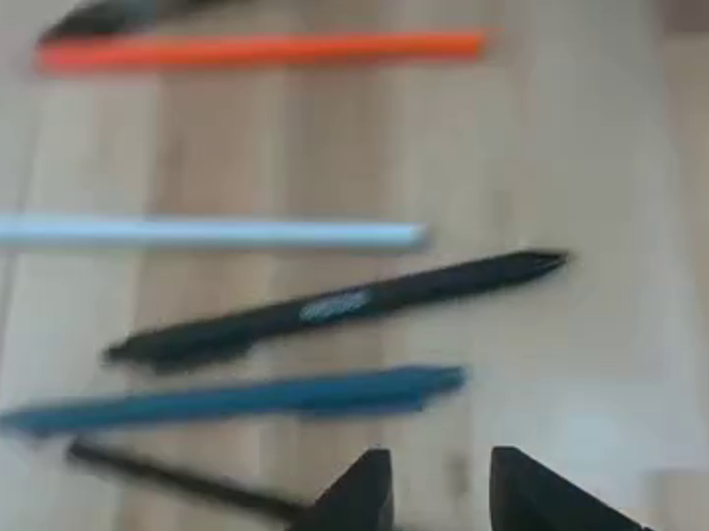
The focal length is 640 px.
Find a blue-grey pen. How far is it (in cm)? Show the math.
Pixel: (399, 389)
Endpoints: (11, 429), (462, 383)
Size in the image = sqrt((462 - 11)**2 + (429 - 383)**2) = 453 px
Physical size ~ 14.1 cm
Distance = focal length * physical size / size in the image = 640 * 14.1 / 453 = 19.9 cm
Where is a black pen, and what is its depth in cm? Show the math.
Pixel: (208, 339)
Endpoints: (110, 361), (565, 262)
Size in the image = sqrt((565 - 110)**2 + (361 - 262)**2) = 466 px
Physical size ~ 14.6 cm
Distance = focal length * physical size / size in the image = 640 * 14.6 / 466 = 20.1 cm
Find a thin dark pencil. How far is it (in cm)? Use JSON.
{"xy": [137, 468], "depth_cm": 19.4}
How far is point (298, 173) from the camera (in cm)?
21.8
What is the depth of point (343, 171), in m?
0.22
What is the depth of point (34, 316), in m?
0.21
